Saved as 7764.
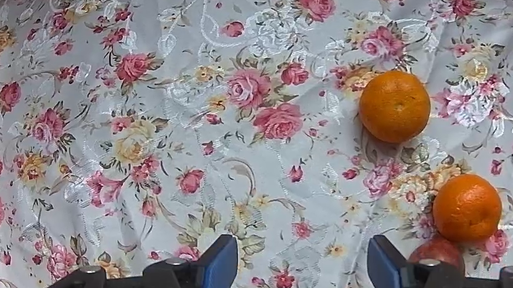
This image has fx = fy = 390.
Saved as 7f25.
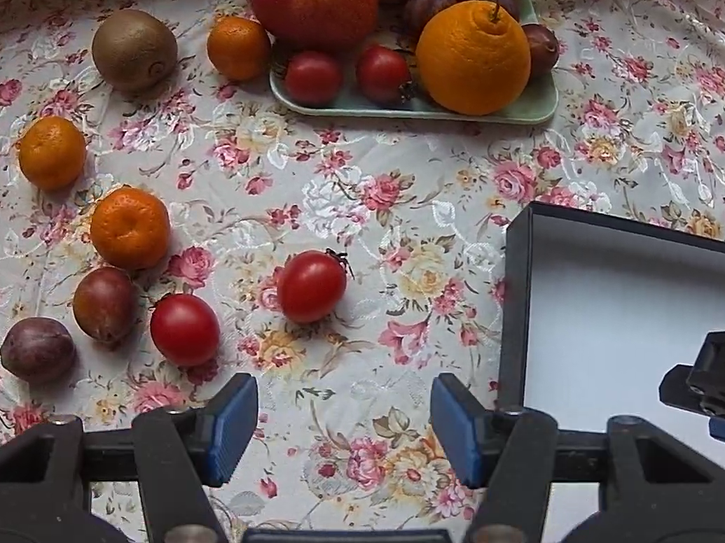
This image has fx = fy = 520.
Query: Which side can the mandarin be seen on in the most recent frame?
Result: left
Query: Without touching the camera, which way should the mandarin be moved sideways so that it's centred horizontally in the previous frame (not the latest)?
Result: left
